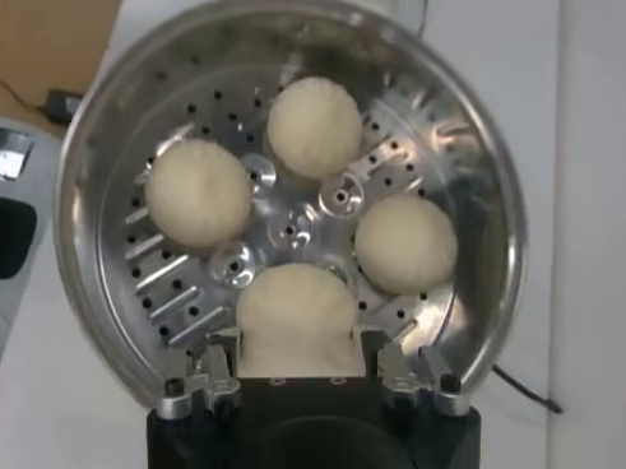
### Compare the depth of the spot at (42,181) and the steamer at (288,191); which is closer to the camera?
The steamer at (288,191), it seems.

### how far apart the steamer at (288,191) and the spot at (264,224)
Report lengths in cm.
Looks like 3.4 centimetres.

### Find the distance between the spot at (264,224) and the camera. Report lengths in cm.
32.8 centimetres.

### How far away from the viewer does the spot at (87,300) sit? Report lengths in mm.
About 232 millimetres from the camera.

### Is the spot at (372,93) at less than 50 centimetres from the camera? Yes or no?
yes

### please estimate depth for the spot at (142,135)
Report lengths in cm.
About 31.6 centimetres from the camera.

